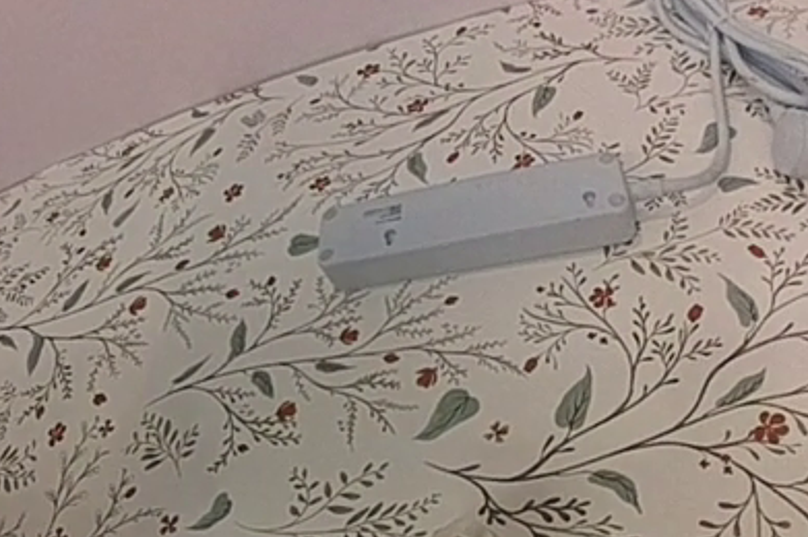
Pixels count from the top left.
Quick check: is the grey power strip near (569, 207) less than 0.03 meters wide? True or false? false
The camera is staying still. Which way should the grey power strip move so it's centred from side to side in the photo? left
